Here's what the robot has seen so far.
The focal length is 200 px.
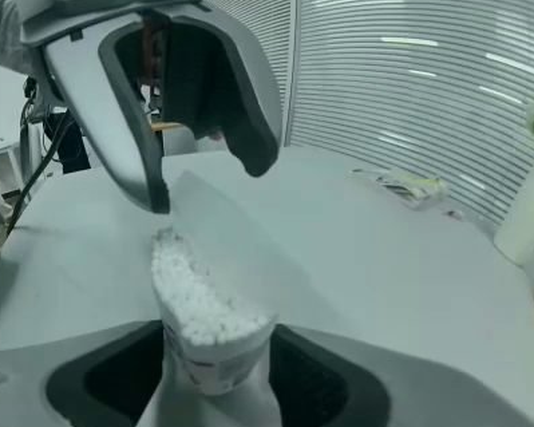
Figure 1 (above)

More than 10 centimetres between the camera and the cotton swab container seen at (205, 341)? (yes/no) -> no
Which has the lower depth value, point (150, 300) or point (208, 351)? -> point (208, 351)
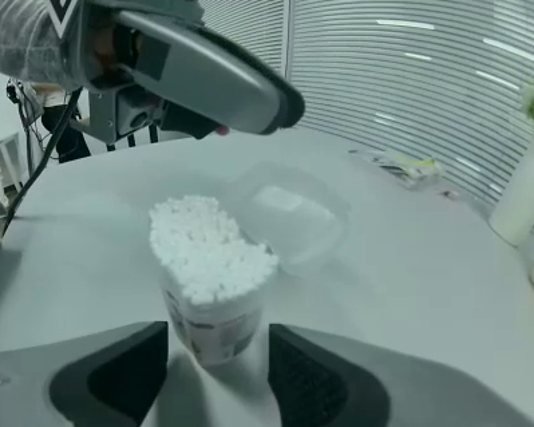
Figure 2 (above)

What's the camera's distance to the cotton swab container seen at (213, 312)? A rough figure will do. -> roughly 7 centimetres
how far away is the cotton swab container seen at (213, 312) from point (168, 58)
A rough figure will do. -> roughly 12 centimetres
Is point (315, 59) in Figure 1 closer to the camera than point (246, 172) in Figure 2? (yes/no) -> no
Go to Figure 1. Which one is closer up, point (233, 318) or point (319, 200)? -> point (233, 318)
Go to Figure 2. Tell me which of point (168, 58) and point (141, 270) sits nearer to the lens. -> point (168, 58)
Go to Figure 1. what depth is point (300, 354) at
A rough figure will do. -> roughly 8 centimetres
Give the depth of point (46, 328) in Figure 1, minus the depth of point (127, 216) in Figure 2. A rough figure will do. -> -12 centimetres
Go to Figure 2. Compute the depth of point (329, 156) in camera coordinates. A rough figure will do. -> roughly 53 centimetres
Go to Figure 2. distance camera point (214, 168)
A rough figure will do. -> roughly 36 centimetres
